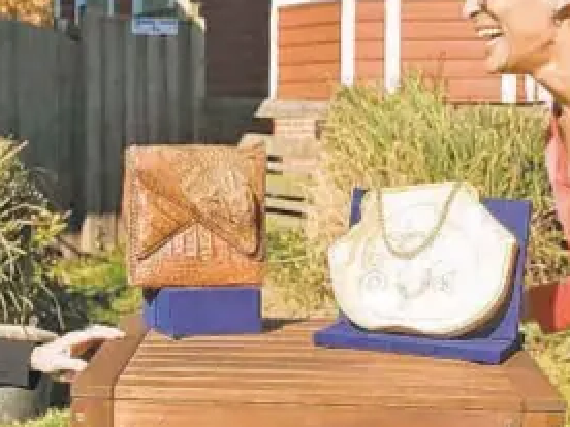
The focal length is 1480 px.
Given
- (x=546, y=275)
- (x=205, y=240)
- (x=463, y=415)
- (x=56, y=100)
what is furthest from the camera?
(x=56, y=100)

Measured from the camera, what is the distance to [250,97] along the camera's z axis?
15239 mm

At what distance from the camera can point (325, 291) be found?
8.67 m

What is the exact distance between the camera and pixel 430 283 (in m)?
2.73

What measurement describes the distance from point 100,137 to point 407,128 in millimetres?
4246

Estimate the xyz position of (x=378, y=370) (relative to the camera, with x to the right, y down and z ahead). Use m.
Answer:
(0.16, 0.27, 2.59)

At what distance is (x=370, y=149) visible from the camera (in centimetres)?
851

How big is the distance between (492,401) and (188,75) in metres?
10.3

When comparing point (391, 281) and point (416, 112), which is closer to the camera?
point (391, 281)

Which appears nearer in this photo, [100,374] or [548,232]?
[100,374]

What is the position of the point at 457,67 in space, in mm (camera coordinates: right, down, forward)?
(1481, -1261, 12884)

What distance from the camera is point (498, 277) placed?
107 inches

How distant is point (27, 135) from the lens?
11727 millimetres

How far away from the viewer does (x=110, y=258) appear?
11.7 m

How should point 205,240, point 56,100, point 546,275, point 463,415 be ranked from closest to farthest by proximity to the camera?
1. point 463,415
2. point 205,240
3. point 546,275
4. point 56,100

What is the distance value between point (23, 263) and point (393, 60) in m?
5.74

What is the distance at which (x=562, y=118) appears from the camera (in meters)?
2.69

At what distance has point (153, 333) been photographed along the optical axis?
9.79 ft

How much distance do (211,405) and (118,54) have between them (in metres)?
9.98

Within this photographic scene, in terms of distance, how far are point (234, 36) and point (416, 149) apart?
7.82 m

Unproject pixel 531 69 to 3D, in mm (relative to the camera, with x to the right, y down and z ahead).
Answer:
(428, -251, 2609)

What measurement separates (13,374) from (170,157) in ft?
1.75

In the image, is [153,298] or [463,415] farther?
[153,298]
